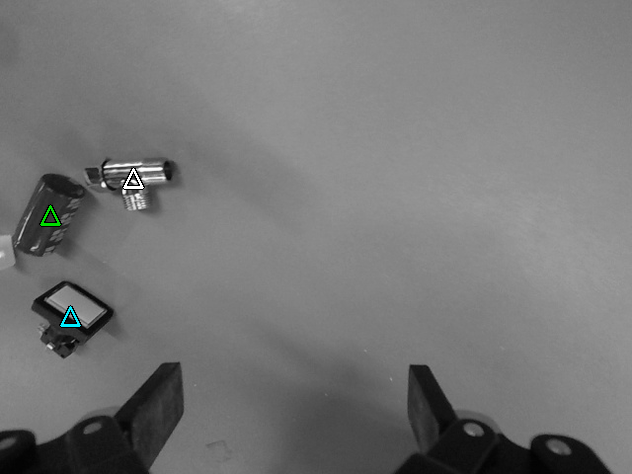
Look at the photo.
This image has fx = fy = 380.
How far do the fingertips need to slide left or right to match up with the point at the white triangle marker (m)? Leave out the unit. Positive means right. -0.125
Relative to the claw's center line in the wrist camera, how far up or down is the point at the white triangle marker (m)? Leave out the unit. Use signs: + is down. -0.098
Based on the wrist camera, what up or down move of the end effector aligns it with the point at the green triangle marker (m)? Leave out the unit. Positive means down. -0.071
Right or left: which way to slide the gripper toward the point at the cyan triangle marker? left
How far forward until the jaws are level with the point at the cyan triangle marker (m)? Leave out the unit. 0.138
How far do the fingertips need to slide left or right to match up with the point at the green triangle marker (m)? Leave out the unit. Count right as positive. -0.191
